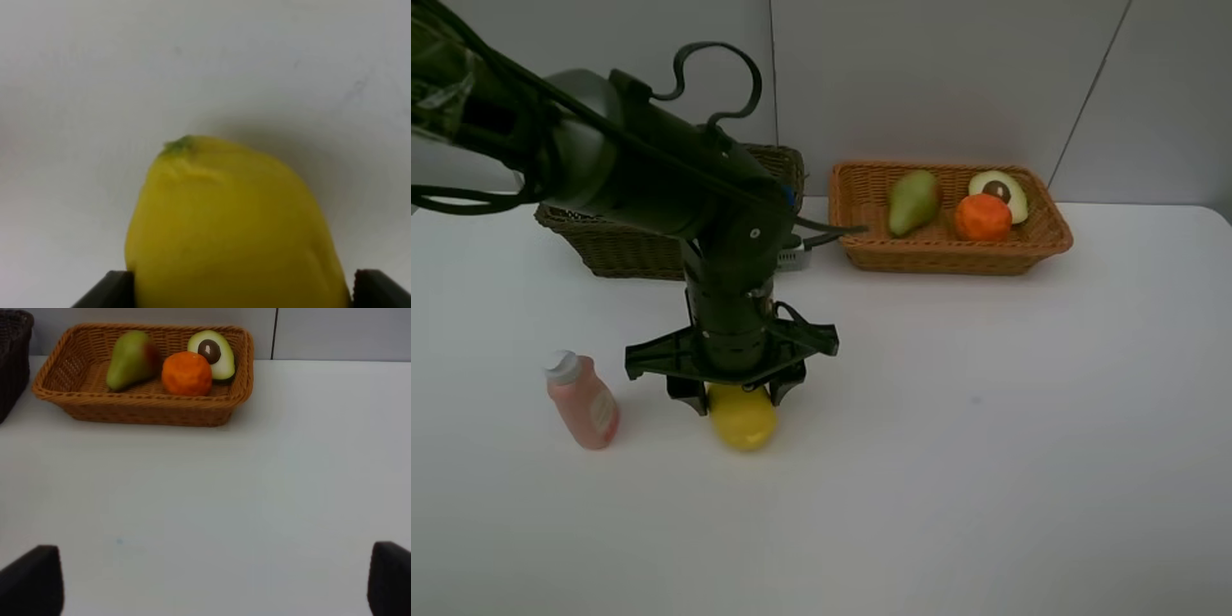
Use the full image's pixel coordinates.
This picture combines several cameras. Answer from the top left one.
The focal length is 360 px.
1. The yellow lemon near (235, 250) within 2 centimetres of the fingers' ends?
No.
